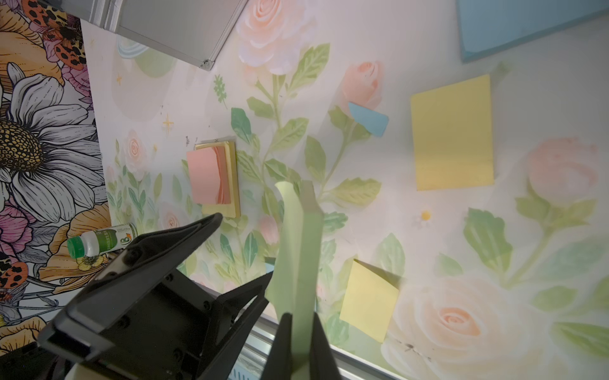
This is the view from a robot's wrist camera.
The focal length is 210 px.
sensor-to-surface at <158, 269> distance:
12.1 centimetres
camera depth of the surface at <459, 126>:
17.2 centimetres
the surface at <459, 126>–the surface at <525, 79> distance:
4.8 centimetres
the surface at <503, 211> z-depth:
17.3 centimetres
depth at the surface at <515, 243>:
17.2 centimetres
the surface at <494, 69> camera distance:
16.3 centimetres
depth of the surface at <122, 226>:
49.7 centimetres
